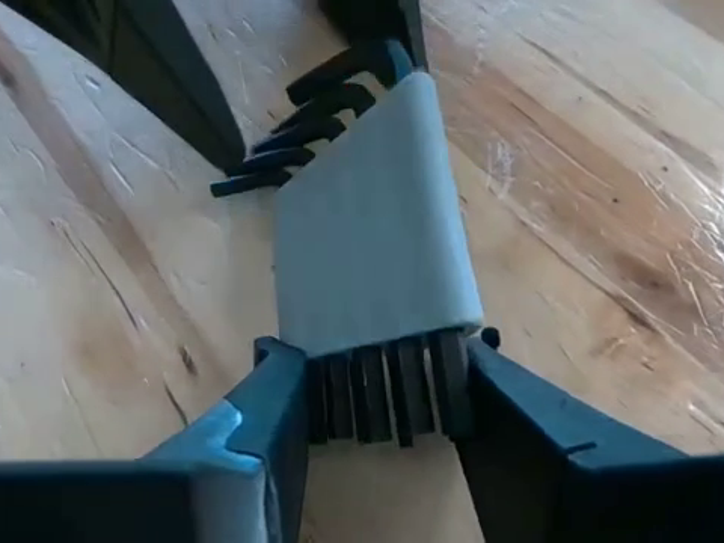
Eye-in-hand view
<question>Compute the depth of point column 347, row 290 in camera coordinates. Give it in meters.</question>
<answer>Somewhere near 0.088 meters.</answer>
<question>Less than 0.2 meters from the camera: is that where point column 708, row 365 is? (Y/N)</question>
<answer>Y.</answer>
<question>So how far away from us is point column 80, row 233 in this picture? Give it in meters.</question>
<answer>Roughly 0.106 meters.</answer>
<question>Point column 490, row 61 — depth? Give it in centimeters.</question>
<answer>13.0 centimeters, roughly.</answer>
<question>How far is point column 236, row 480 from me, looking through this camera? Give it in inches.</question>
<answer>1.9 inches.</answer>
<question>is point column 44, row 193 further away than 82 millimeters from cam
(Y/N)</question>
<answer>Y.</answer>
